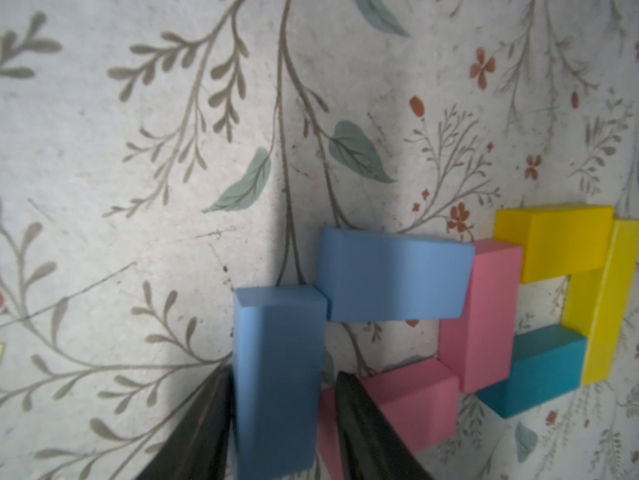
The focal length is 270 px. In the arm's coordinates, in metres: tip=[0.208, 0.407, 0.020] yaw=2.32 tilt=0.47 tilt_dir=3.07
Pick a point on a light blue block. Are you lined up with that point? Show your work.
Light blue block: at (393, 279)
Where the gripper would land: (289, 388)
Offset right in the image ≈ 0.037 m
Offset up in the image ≈ 0.037 m
Image right, in the arm's axes = (cos(yaw), sin(yaw)) = (cos(2.32), sin(2.32)) = (-0.681, 0.732)
Image up, in the arm's axes = (-sin(yaw), cos(yaw)) = (-0.732, -0.681)
Move = offset right * image right + offset up * image up = 0.037 * (-0.681, 0.732) + 0.037 * (-0.732, -0.681) = (-0.052, 0.002) m
Goal = tip + move = (0.208, 0.407) + (-0.052, 0.002) = (0.156, 0.409) m
Length of the move = sqrt((-0.052)^2 + 0.002^2) = 0.052 m
Lined up (within 0.02 m)? 0.052 >= 0.02, so no
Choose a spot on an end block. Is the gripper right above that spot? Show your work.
End block: at (279, 328)
Where the gripper would land: (289, 388)
Offset right in the image ≈ -0.007 m
Offset up in the image ≈ 0.027 m
Image right, in the arm's axes = (cos(yaw), sin(yaw)) = (cos(2.32), sin(2.32)) = (-0.681, 0.732)
Image up, in the arm's axes = (-sin(yaw), cos(yaw)) = (-0.732, -0.681)
Move = offset right * image right + offset up * image up = -0.007 * (-0.681, 0.732) + 0.027 * (-0.732, -0.681) = (-0.015, -0.024) m
Goal = tip + move = (0.208, 0.407) + (-0.015, -0.024) = (0.193, 0.383) m
Length of the move = sqrt((-0.015)^2 + (-0.024)^2) = 0.028 m
Lined up (within 0.02 m)? 0.028 >= 0.02, so no
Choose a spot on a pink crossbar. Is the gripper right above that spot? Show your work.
Pink crossbar: at (483, 341)
Where the gripper would land: (289, 388)
Offset right in the image ≈ 0.088 m
Offset up in the image ≈ 0.005 m
Image right, in the arm's axes = (cos(yaw), sin(yaw)) = (cos(2.32), sin(2.32)) = (-0.681, 0.732)
Image up, in the arm's axes = (-sin(yaw), cos(yaw)) = (-0.732, -0.681)
Move = offset right * image right + offset up * image up = 0.088 * (-0.681, 0.732) + 0.005 * (-0.732, -0.681) = (-0.064, 0.061) m
Goal = tip + move = (0.208, 0.407) + (-0.064, 0.061) = (0.144, 0.468) m
Length of the move = sqrt((-0.064)^2 + 0.061^2) = 0.088 m
Lined up (within 0.02 m)? 0.088 >= 0.02, so no
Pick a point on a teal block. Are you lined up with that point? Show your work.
Teal block: at (538, 375)
Where the gripper would land: (289, 388)
Offset right in the image ≈ 0.132 m
Offset up in the image ≈ -0.021 m (as if seen from straight overhead; perspective puts the point's pixel above the landing spot)
Image right, in the arm's axes = (cos(yaw), sin(yaw)) = (cos(2.32), sin(2.32)) = (-0.681, 0.732)
Image up, in the arm's axes = (-sin(yaw), cos(yaw)) = (-0.732, -0.681)
Move = offset right * image right + offset up * image up = 0.132 * (-0.681, 0.732) + (-0.021) * (-0.732, -0.681) = (-0.075, 0.111) m
Goal = tip + move = (0.208, 0.407) + (-0.075, 0.111) = (0.133, 0.518) m
Length of the move = sqrt((-0.075)^2 + 0.111^2) = 0.134 m
Lined up (within 0.02 m)? 0.134 >= 0.02, so no
